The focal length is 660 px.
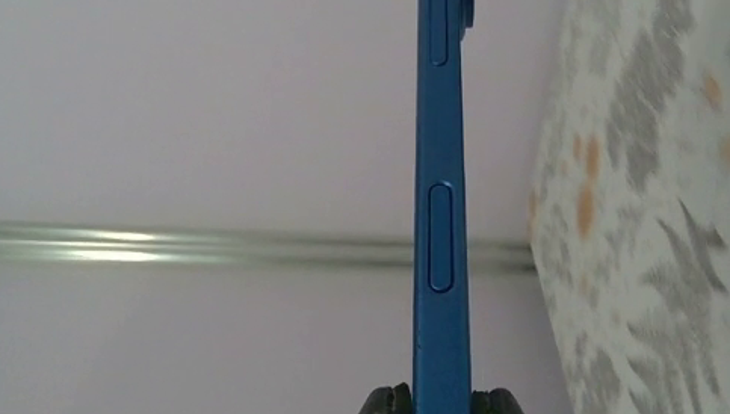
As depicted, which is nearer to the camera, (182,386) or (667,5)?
(667,5)

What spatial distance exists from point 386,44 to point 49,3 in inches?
10.77

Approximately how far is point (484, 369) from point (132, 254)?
0.362 m

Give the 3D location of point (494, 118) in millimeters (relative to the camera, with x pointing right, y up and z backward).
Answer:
(122, 82, -598)

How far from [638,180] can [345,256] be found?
1.188 feet

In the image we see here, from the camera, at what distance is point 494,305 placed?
63.0 cm

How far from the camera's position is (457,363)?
85 mm

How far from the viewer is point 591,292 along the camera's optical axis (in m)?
0.441

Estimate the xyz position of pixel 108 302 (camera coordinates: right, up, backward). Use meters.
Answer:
(-0.233, -0.087, -0.626)

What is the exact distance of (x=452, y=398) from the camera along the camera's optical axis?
0.271 ft

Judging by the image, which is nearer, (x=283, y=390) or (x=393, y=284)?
(x=283, y=390)

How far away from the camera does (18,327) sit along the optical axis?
602mm

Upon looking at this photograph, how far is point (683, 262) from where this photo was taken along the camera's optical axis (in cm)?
30.5

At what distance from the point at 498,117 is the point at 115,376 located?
1.298 feet

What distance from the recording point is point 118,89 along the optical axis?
1.935 ft

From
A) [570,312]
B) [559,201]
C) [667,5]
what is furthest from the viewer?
[559,201]

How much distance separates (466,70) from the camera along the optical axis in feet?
1.870

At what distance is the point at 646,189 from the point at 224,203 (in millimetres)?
425

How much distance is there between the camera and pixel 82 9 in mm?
548

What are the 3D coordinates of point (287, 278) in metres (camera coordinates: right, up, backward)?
(-0.074, -0.070, -0.658)

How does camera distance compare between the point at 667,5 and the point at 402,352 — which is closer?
the point at 667,5

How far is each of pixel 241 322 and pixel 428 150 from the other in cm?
53.5

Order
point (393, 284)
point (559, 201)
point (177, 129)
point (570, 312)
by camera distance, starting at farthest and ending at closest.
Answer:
point (393, 284) > point (177, 129) > point (559, 201) > point (570, 312)
